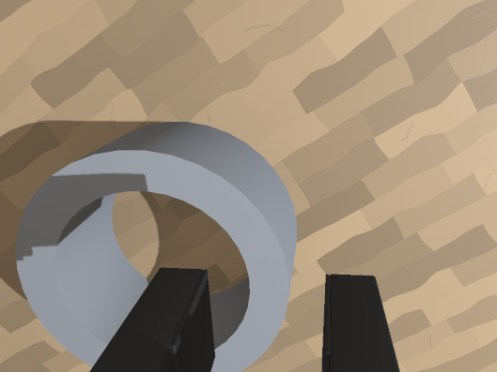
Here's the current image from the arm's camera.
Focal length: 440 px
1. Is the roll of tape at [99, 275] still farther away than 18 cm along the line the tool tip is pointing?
no
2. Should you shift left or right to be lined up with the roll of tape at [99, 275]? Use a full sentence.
From the hand's current position, the roll of tape at [99, 275] is to the left.
